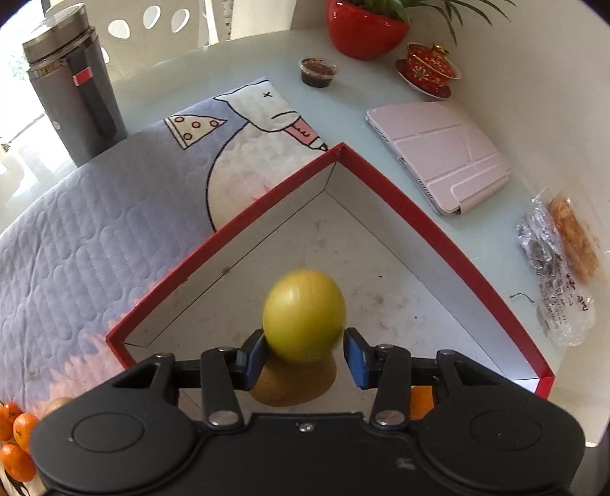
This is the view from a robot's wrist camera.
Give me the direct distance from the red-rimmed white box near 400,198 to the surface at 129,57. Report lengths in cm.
Straight line: 53.0 cm.

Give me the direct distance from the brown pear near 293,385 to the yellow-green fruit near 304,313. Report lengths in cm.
Straight line: 6.0 cm.

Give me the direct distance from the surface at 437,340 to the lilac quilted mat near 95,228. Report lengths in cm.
Straight line: 33.0 cm.

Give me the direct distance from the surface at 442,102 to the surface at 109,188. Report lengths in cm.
Straight line: 51.4 cm.

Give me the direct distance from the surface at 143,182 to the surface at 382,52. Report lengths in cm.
Straight line: 45.6 cm.

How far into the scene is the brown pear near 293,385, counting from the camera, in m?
Somewhere near 0.156 m.

